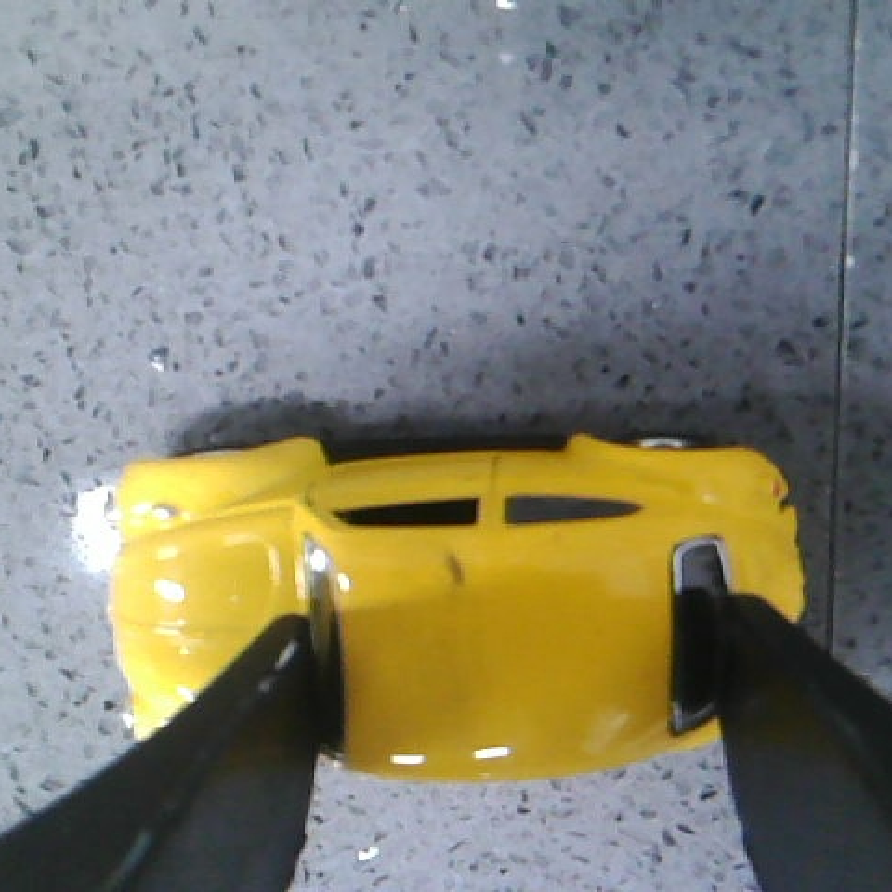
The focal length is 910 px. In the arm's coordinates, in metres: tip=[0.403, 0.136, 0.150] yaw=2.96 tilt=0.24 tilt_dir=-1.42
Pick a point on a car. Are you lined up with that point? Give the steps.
Car: at (510, 604)
Going straight down, the gripper lands at: (534, 675)
Error right in the picture ≈ -0.003 m
Error up in the picture ≈ 0.010 m
Picture right, in the arm's axes = (cos(yaw), sin(yaw)) = (cos(2.96), sin(2.96)) = (-0.984, 0.181)
Picture up, in the arm's axes = (-sin(yaw), cos(yaw)) = (-0.181, -0.984)
Move = error right × picture right + error up × picture up = -0.003 × (-0.984, 0.181) + 0.010 × (-0.181, -0.984) = (0.001, -0.010) m
New position = tip + move = (0.403, 0.136) + (0.001, -0.010) = (0.404, 0.126) m
Length of the move = √(0.001² + (-0.010)²) = 0.010 m
Lined up (within 0.02 m)? 0.010 < 0.02, so yes
